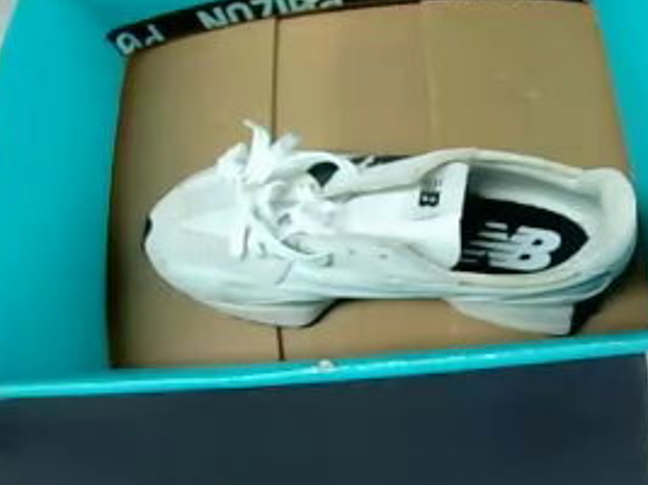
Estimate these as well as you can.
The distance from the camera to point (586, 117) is 32.9 centimeters.
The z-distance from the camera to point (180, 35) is 40.9 centimeters.
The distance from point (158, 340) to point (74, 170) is 13.9 centimeters.
